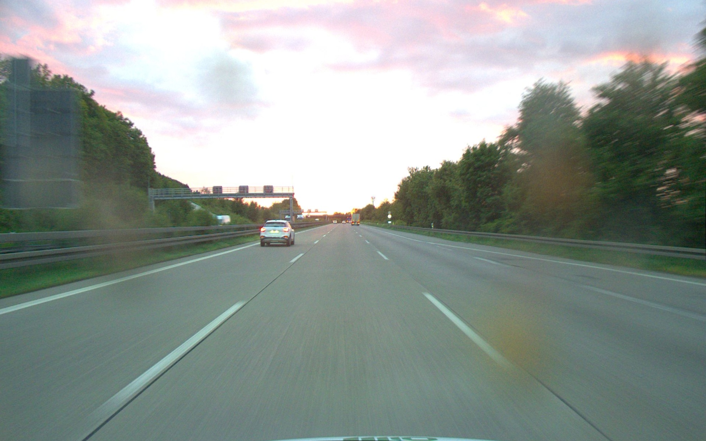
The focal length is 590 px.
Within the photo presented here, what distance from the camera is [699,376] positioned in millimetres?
5977

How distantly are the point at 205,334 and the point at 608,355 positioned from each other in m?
5.13

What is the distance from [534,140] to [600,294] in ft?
95.3

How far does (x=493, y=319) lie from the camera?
943 cm

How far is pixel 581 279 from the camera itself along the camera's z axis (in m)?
16.2

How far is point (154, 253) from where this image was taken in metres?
23.7

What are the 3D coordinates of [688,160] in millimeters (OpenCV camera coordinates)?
(13301, -2186, 23917)

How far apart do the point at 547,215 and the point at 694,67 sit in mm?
18896

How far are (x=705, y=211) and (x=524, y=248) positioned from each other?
1021 cm

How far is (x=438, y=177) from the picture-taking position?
79.5 metres

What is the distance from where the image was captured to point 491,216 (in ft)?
186

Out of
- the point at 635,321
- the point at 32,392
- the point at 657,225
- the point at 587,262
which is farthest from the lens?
the point at 657,225

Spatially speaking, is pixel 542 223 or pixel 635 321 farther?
pixel 542 223

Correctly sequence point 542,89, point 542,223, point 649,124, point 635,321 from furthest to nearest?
point 542,89 > point 542,223 > point 649,124 > point 635,321

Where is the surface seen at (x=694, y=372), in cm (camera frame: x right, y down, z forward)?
(350, 155, 619)

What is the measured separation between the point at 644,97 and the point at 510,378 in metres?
26.1

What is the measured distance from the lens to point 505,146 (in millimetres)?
50214

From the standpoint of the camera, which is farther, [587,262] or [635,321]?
[587,262]

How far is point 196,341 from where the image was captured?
760cm

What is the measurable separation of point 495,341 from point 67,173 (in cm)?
1400

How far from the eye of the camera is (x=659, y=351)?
23.4 ft

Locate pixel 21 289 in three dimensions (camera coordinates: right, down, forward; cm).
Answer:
(-698, 142, 1227)

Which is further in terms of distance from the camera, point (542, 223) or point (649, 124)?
point (542, 223)
